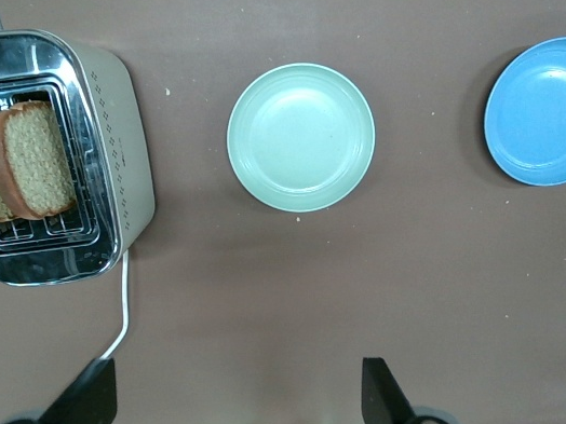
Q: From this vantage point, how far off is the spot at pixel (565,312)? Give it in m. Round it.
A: about 0.69 m
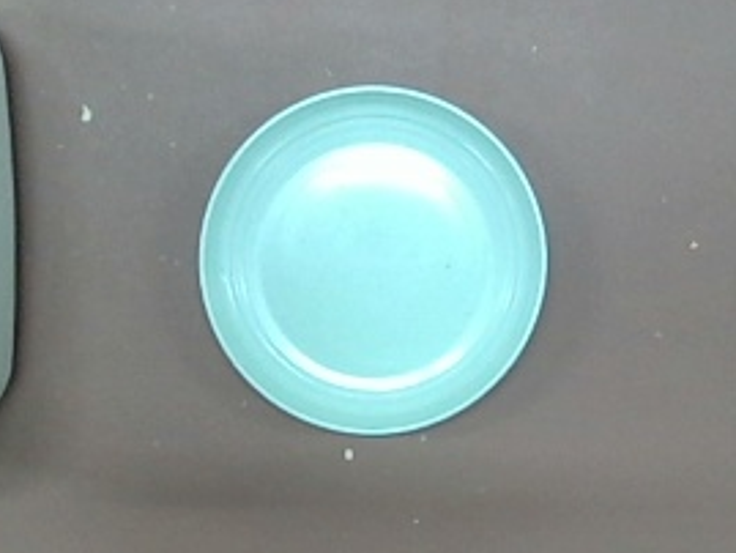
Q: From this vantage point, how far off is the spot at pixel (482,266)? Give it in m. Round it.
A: about 0.62 m
